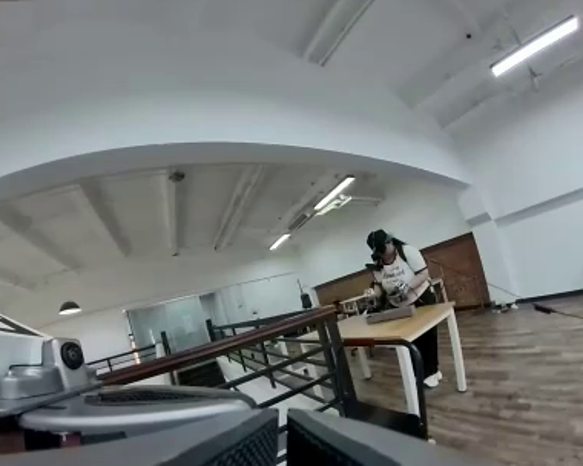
1. Say the depth of the surface at <448, 367>. Answer in a sentence.
It's 1.85m away.
2. What's farther from the viewpoint: the surface at <476, 166> or the surface at <419, 302>? Answer in a sentence.
It's the surface at <476, 166>.
3. For the surface at <82, 252> and the surface at <79, 187>, which is farther from the camera? Tell me briefly.
The surface at <82, 252>.
4. Okay, how far behind the surface at <74, 190> does the surface at <204, 186> sit? Tell me briefly.
Looks like 1.33m.
